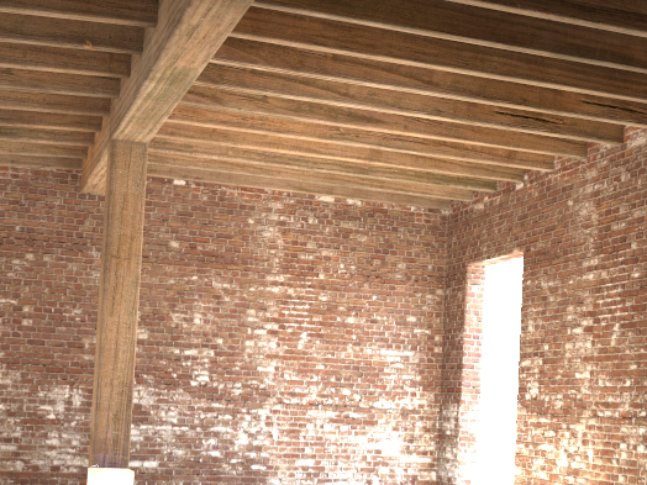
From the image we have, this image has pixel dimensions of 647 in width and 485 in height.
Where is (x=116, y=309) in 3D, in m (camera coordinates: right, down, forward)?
(-1.65, 0.54, 8.74)

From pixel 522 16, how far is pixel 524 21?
3 cm

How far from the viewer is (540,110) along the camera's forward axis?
8.43 m

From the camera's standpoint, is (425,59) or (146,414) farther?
(146,414)

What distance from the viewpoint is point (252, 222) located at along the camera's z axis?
1192cm

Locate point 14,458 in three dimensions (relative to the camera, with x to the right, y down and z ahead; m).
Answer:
(-3.08, 2.16, 10.83)

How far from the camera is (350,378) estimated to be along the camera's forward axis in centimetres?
1203

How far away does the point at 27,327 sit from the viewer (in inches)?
435

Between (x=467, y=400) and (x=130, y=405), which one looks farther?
(x=467, y=400)

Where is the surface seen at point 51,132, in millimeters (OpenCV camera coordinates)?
(-2481, -986, 10155)

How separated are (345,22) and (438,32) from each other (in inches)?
29.3

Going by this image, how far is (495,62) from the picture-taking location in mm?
7658

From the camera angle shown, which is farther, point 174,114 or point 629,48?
point 174,114

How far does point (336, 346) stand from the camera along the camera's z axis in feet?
39.5

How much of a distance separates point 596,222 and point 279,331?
12.6 ft

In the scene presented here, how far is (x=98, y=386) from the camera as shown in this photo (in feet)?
28.3

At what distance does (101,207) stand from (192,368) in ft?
6.27

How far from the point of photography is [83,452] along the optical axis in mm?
11048

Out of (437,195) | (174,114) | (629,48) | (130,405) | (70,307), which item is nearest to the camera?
(629,48)

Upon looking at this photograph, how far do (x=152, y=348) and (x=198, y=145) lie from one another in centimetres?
227

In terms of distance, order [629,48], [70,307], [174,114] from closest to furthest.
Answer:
[629,48], [174,114], [70,307]

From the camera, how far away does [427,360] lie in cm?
1235

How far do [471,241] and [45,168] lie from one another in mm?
4563
